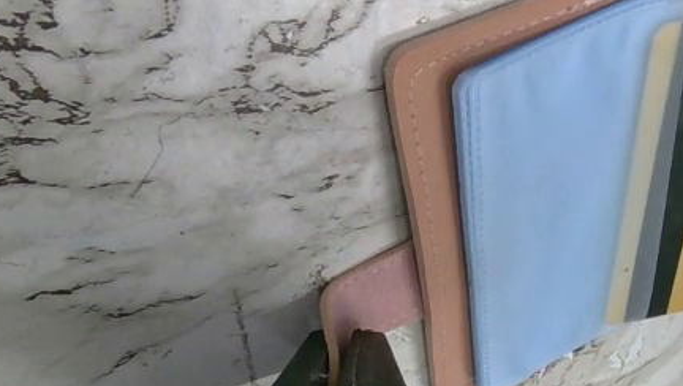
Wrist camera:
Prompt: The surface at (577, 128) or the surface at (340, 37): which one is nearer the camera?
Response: The surface at (340, 37).

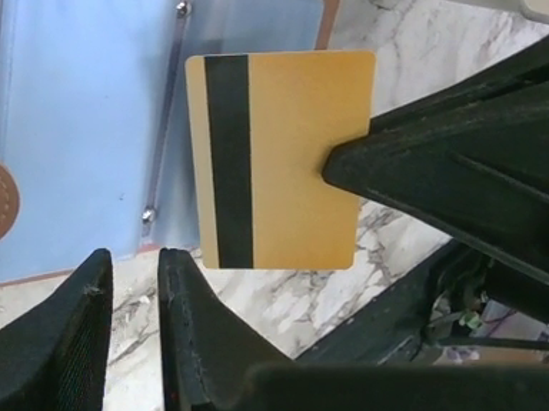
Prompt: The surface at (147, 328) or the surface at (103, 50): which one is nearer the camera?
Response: The surface at (103, 50).

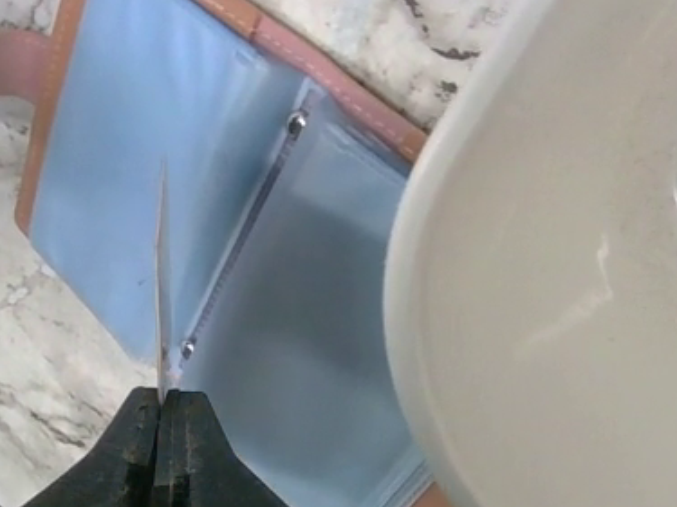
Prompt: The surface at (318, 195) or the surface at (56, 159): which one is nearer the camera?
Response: The surface at (318, 195).

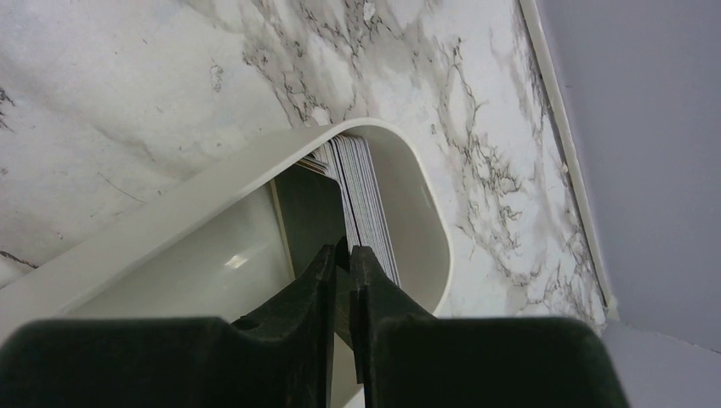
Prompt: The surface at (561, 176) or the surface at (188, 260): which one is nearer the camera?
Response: The surface at (188, 260).

